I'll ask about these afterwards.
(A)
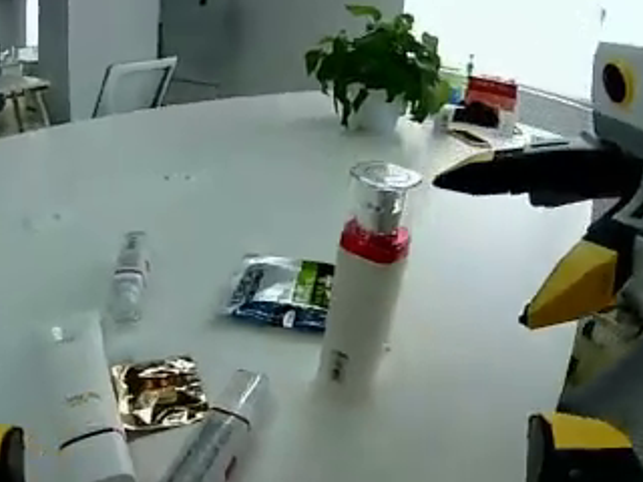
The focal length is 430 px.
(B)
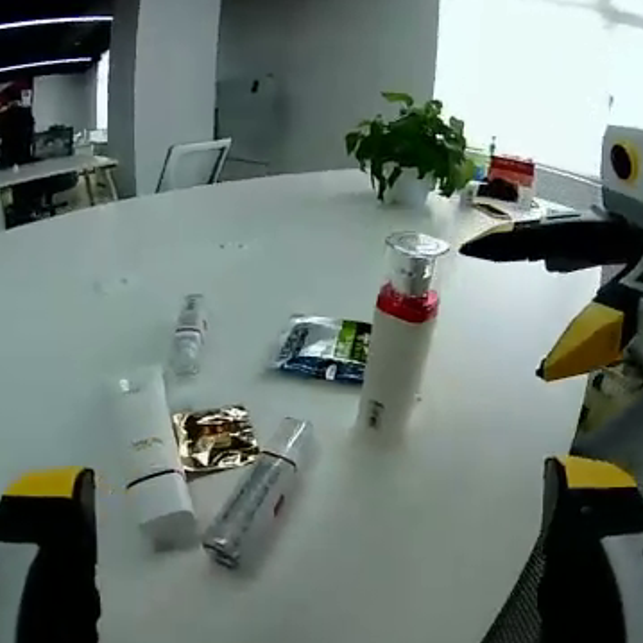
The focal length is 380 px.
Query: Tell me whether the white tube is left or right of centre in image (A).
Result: Left
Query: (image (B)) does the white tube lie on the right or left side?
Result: Left
